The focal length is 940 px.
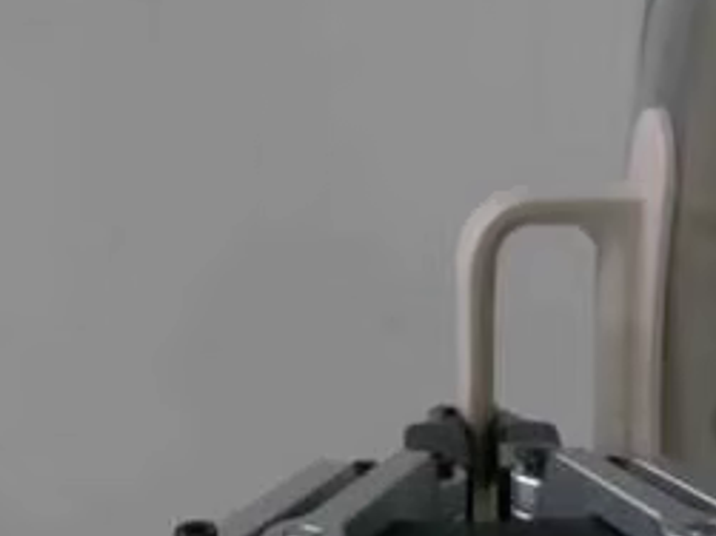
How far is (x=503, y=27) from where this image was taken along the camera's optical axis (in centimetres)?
52.0

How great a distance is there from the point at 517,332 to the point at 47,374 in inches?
11.28

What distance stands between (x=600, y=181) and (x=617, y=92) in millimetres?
51

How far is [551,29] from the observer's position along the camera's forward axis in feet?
1.696

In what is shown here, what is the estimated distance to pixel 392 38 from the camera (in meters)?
0.528

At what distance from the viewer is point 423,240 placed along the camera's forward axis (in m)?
0.549

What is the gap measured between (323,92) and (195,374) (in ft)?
0.613

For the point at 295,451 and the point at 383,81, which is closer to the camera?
the point at 383,81

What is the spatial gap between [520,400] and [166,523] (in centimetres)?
23.2

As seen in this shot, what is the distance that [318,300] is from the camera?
22.18 inches

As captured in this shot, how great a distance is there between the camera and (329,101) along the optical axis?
21.20 inches

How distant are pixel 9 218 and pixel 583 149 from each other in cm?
34.0

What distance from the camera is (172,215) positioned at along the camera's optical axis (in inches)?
22.06

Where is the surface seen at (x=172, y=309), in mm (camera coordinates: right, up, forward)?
(-109, -24, 572)

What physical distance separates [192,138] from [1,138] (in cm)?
11.3

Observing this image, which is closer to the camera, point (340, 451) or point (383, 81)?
point (383, 81)

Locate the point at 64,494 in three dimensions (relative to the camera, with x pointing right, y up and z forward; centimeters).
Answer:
(-18.1, -14.0, 60.4)

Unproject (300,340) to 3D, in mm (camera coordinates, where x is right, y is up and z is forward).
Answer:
(-33, -43, 570)

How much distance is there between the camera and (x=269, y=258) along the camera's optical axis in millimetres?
561

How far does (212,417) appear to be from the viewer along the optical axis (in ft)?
1.918
